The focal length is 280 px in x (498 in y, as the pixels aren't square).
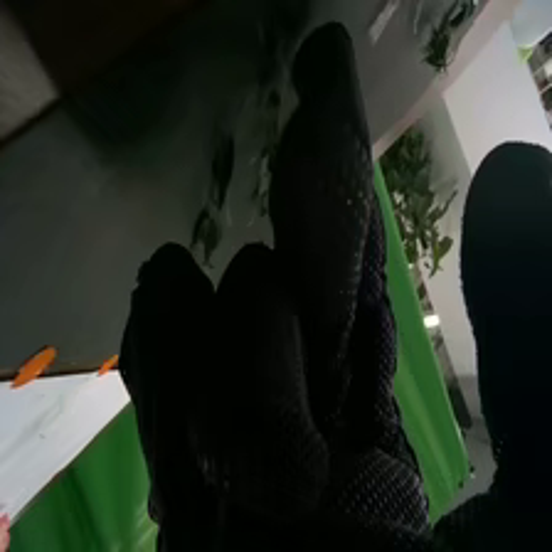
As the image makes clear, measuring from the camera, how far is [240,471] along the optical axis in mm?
102

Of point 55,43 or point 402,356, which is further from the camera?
point 402,356

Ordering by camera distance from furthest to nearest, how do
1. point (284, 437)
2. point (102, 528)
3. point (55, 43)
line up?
point (102, 528) > point (55, 43) > point (284, 437)

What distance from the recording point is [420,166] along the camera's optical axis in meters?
2.82

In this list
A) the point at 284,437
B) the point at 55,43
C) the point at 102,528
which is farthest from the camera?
the point at 102,528

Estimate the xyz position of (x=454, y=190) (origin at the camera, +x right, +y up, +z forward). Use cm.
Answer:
(173.8, 46.2, 273.1)

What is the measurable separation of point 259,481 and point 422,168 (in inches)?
124.51

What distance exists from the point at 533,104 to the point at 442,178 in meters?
0.87

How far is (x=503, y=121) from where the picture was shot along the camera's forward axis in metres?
2.59

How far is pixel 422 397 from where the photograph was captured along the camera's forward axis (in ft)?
4.83

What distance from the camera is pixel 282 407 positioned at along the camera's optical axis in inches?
4.03

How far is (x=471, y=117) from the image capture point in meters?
2.55

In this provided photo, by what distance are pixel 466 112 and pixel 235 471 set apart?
314.2 cm

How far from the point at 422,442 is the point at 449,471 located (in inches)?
7.20

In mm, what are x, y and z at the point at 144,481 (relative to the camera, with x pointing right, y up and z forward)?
(-625, -543, 1285)

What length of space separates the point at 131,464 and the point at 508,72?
3506 millimetres

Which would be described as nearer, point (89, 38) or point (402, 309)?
point (89, 38)

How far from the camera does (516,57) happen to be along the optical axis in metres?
2.61

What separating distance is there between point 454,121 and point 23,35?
307.6cm

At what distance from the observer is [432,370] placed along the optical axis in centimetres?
150.1

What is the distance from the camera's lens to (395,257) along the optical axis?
148.7 centimetres

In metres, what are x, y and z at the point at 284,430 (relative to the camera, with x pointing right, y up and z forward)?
(0.002, -0.032, 0.102)

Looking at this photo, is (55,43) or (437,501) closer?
(55,43)
